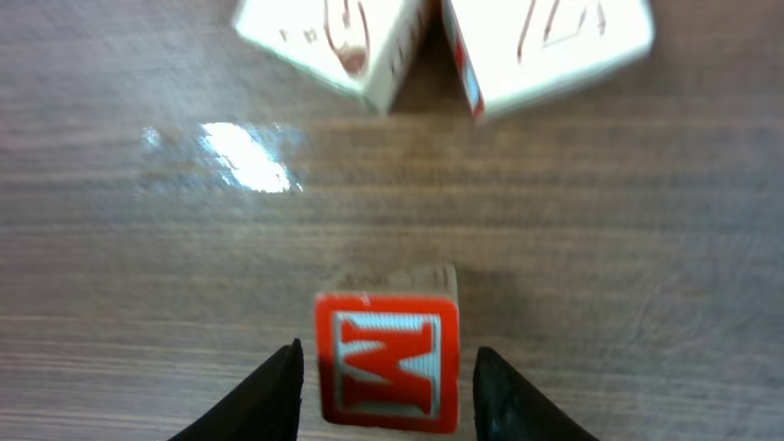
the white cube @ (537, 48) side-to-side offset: right: 2.7 cm
